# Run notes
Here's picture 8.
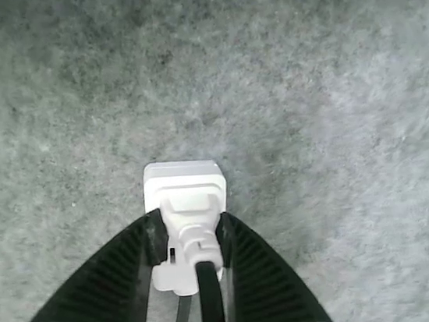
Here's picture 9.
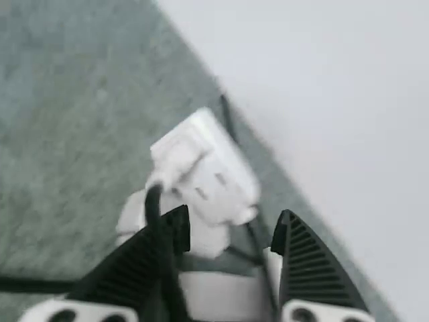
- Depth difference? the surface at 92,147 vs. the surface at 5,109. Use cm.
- approximately 2.3 cm
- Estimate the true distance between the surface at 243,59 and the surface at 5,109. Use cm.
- approximately 16.5 cm
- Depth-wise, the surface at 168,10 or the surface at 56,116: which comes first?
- the surface at 56,116
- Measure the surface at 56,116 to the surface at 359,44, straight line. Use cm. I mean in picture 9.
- approximately 19.3 cm
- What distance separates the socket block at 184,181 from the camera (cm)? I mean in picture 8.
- approximately 12.2 cm
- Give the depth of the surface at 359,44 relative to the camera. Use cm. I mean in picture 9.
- approximately 20.5 cm
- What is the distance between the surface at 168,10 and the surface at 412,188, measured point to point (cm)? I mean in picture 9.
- approximately 24.4 cm
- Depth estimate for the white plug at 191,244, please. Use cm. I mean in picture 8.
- approximately 11.1 cm
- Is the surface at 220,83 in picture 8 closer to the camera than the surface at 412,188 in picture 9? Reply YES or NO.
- YES
